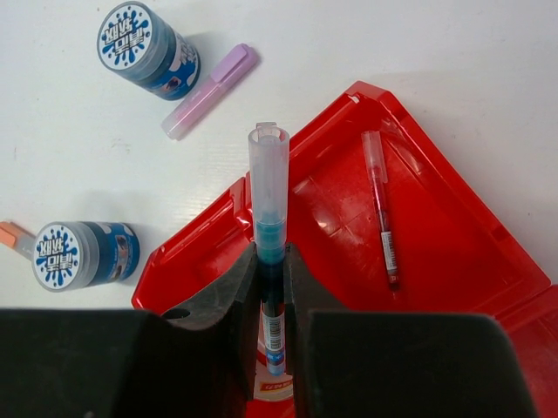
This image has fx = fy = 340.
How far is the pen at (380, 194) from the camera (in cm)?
27.4
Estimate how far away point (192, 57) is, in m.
0.335
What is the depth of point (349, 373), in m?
0.030
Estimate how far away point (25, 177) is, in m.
0.422
